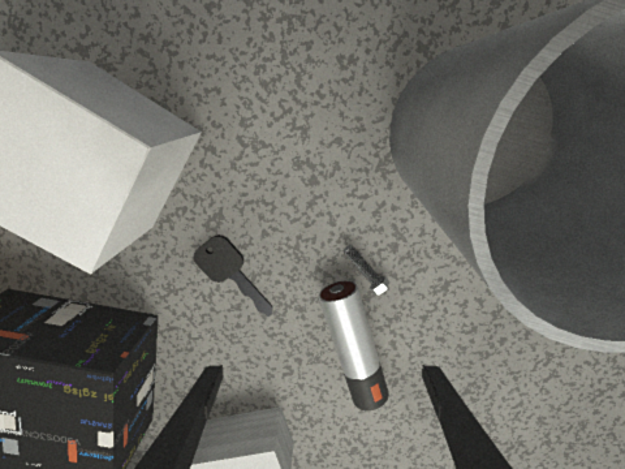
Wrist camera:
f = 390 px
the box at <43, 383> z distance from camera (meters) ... 0.179
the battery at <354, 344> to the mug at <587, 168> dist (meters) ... 0.126
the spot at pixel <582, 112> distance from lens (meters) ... 0.152
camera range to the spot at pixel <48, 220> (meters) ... 0.144
